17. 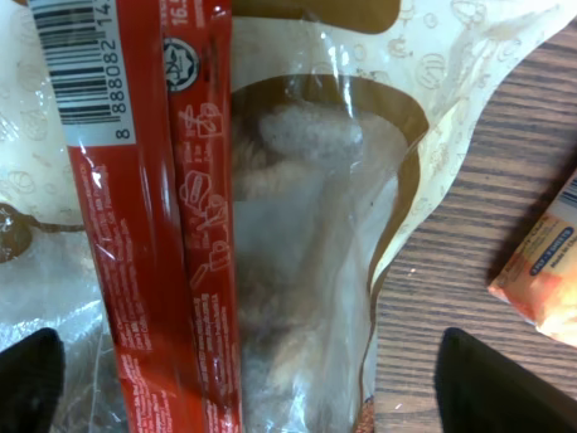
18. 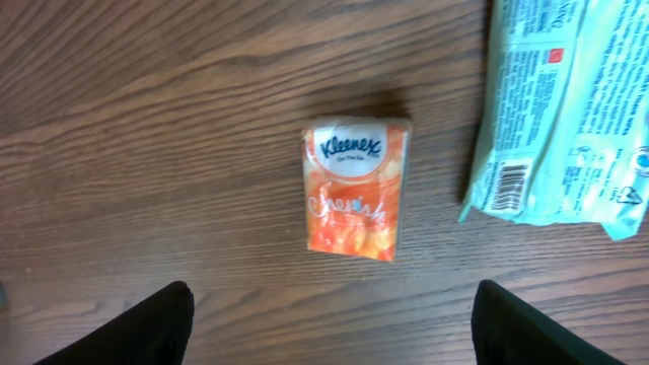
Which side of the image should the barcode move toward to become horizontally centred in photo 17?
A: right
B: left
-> A: right
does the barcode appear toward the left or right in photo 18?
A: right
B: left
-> A: right
